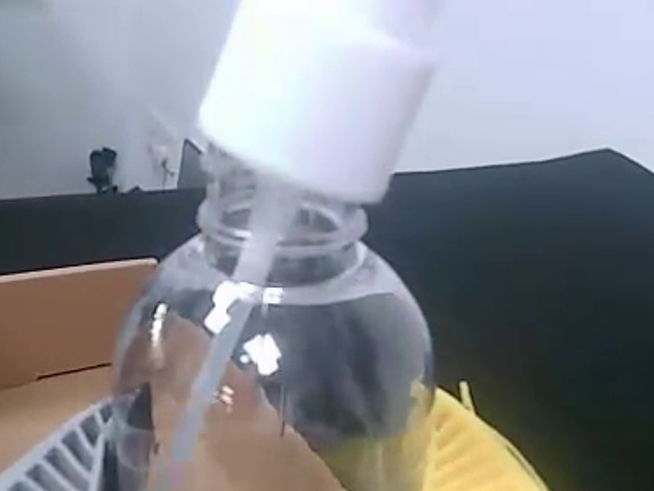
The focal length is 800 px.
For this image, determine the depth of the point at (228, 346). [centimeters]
It's about 9.3 centimeters away.

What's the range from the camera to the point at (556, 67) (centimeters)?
About 82.5 centimeters from the camera.

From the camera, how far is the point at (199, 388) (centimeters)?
9.4 centimeters.

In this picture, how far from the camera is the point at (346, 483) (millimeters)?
The camera is 95 millimeters from the point at (346, 483).

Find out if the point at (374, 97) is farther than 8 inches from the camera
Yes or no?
no

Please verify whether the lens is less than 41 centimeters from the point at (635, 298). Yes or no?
no

